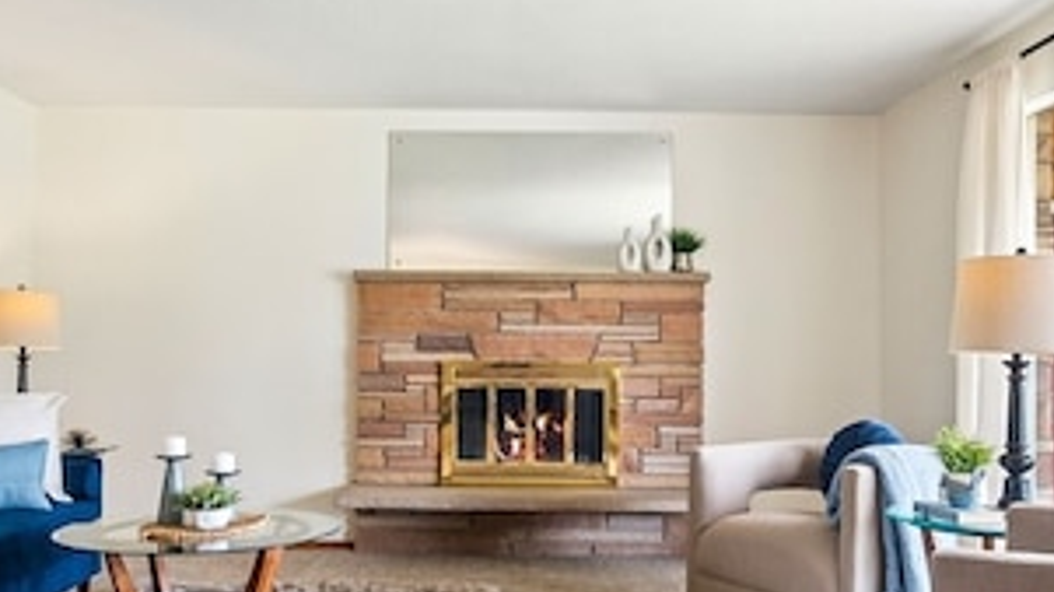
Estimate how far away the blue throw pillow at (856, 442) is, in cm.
386.9
